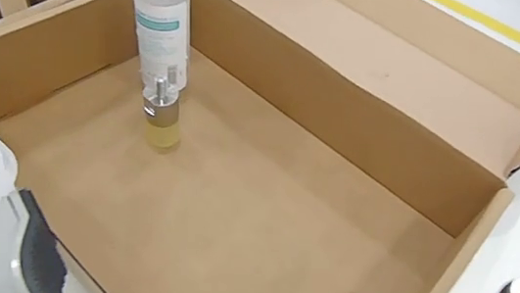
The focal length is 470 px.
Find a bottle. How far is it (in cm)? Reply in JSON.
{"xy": [160, 5], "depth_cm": 32.6}
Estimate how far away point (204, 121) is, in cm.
38.4
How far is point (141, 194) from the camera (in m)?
0.33
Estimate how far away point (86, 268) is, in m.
0.29
